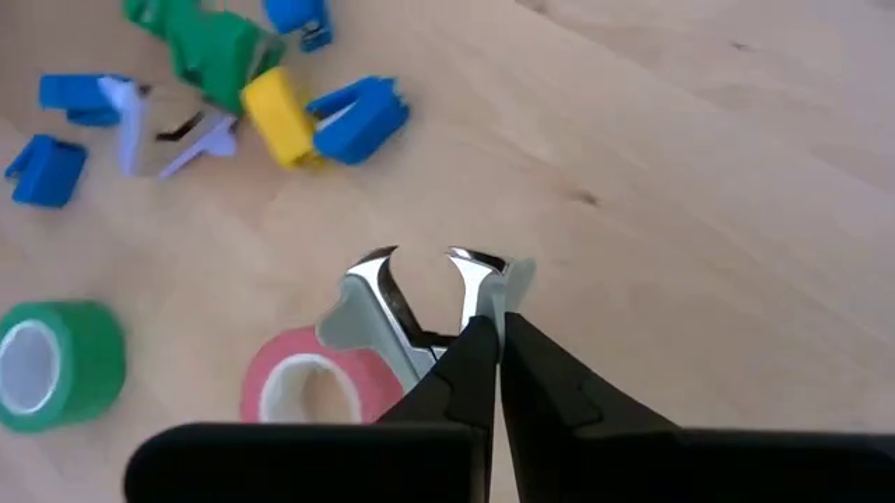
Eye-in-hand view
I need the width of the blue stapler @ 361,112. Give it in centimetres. 2.7
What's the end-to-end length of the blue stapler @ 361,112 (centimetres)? 3.8
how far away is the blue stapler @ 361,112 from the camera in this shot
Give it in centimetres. 17.3
